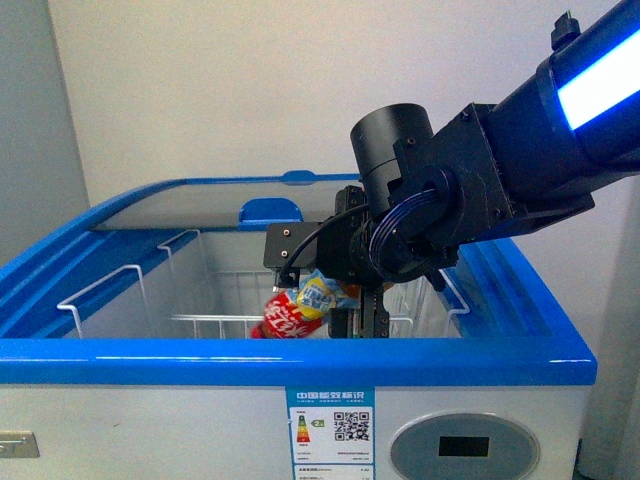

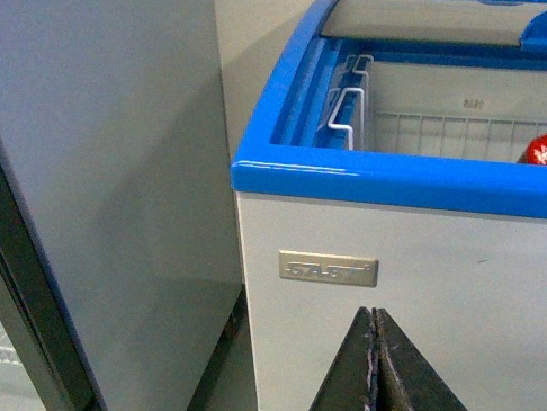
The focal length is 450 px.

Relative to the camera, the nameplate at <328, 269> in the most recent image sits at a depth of 31.1 cm.
